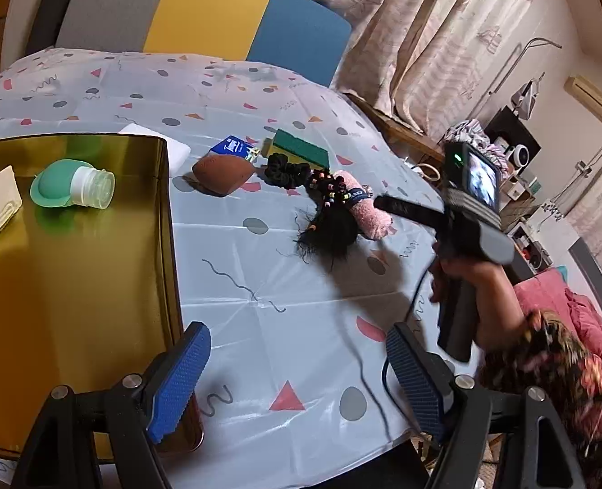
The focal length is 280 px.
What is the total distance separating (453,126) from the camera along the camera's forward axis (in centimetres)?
159.5

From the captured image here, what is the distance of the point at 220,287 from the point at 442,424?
0.660ft

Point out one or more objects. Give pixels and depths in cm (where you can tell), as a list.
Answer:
- pink yarn ball (372, 215)
- gold tray (57, 276)
- green silicone bottle (73, 186): 17.8 cm

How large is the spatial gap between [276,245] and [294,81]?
2.053 ft

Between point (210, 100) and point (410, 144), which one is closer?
point (210, 100)

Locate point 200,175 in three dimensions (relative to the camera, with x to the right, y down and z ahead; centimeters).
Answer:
(-11.3, -7.8, 29.0)

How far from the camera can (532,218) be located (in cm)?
208.6

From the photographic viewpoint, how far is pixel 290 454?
156mm

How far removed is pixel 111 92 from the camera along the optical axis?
0.38m

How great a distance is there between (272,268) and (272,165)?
6.49 inches

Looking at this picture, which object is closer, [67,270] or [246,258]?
[67,270]

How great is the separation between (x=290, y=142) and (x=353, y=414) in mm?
399

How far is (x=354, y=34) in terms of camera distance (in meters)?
0.98

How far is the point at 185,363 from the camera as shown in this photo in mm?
89

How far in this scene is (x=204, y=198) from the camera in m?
0.30

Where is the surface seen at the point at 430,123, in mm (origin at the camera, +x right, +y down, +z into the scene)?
(764, -720, 1399)

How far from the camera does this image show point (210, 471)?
12.7 centimetres

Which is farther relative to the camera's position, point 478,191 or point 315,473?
point 478,191
